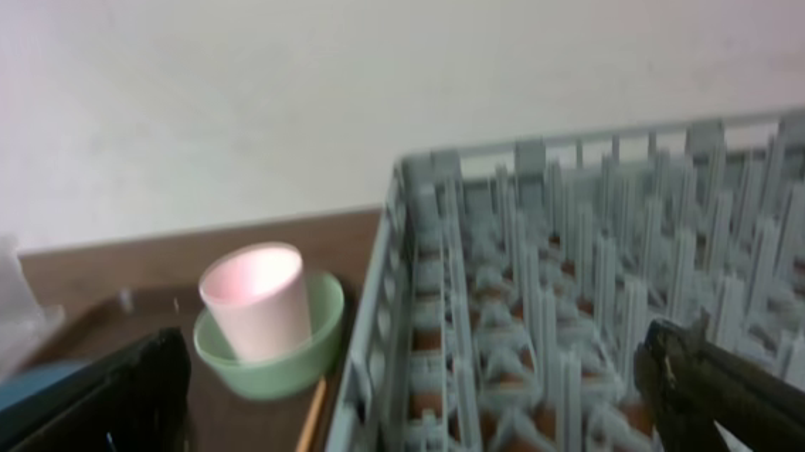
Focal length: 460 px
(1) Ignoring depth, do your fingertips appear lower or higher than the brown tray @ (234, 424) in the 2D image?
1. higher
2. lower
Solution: 1. higher
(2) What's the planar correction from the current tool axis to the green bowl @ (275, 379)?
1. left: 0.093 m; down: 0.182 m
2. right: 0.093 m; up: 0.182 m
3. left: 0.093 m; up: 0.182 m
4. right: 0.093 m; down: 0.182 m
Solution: 1. left: 0.093 m; down: 0.182 m
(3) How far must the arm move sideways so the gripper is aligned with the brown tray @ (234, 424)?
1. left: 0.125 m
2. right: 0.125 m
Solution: 1. left: 0.125 m
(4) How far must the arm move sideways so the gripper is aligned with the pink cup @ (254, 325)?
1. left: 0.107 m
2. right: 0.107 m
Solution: 1. left: 0.107 m
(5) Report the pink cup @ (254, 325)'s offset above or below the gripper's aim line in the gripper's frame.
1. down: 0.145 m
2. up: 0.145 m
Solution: 1. down: 0.145 m
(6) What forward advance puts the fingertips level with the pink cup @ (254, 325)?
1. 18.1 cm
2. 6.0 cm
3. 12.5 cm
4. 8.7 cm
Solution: 1. 18.1 cm
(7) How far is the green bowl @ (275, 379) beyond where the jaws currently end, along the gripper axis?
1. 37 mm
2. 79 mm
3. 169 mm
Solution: 3. 169 mm
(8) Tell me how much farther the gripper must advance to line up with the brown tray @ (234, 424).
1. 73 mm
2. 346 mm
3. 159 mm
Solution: 3. 159 mm
